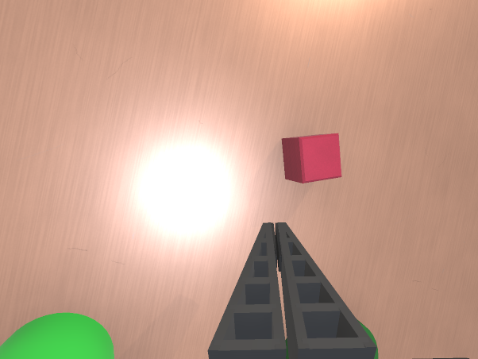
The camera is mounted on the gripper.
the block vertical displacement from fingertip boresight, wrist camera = up by 1.0 inches
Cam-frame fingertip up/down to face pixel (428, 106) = up
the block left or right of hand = right
